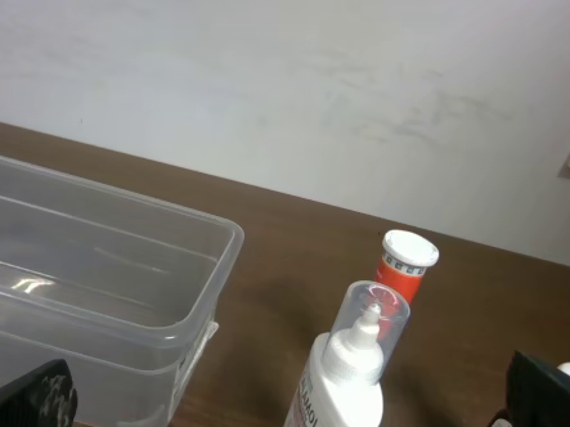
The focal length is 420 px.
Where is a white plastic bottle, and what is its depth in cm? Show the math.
Position in the image: (336, 410)
Endpoints: (307, 365), (380, 390)
Size in pixels = √((380 − 307)² + (390 − 365)²) = 77 px
True size ≈ 3.8 cm
Distance = focal length × true size ÷ size in pixels = 420 × 3.8 ÷ 77 = 20.7 cm
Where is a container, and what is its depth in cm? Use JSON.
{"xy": [36, 265], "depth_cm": 35.5}
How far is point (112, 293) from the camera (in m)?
0.356
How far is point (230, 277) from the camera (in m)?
0.424
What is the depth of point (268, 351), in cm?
34.5
